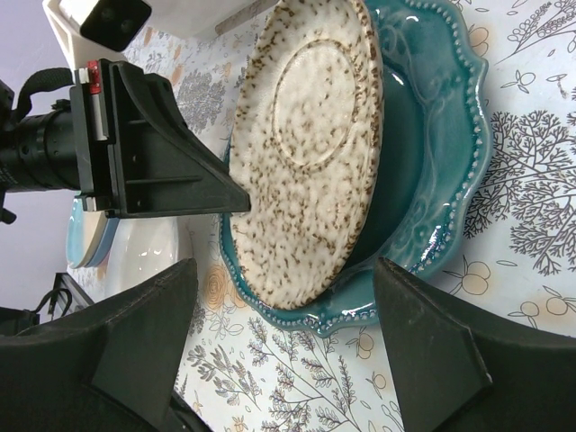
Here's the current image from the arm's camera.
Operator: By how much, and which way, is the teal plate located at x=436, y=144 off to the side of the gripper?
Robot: About 6.9 centimetres right.
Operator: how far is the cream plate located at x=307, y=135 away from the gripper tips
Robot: I estimate 7.6 centimetres.
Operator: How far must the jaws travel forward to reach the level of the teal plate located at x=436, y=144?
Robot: 4.9 centimetres more.
